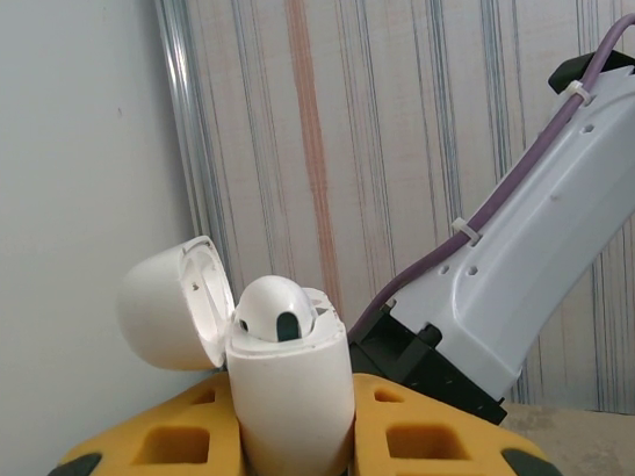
Using depth, how far is pixel (502, 109) from pixel (281, 469)? Report lengths in centimetres. Round it. Leave out the unit.

70

Please compute the straight-line distance between pixel (432, 38) and pixel (367, 273). Report lengths in centimetres. Round it. Leave out the unit.

39

In this picture, how far from the camera is pixel (283, 168)? Report lengths in centimetres. Round it. Leave out the unit.

83

